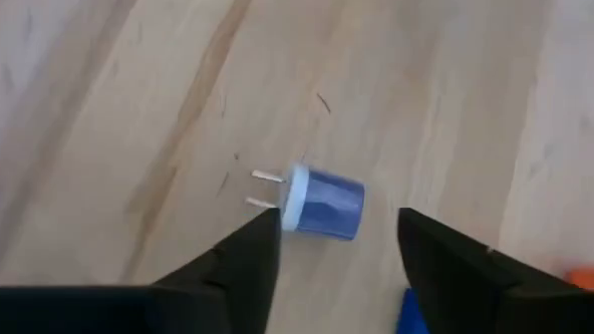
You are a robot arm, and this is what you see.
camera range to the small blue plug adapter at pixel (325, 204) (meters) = 0.14
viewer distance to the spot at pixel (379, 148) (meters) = 0.18
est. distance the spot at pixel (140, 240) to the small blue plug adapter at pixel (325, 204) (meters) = 0.08
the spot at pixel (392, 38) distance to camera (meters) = 0.19
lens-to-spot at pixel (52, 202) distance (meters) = 0.14
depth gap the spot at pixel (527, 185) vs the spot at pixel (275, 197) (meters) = 0.04
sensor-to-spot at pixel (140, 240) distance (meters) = 0.15
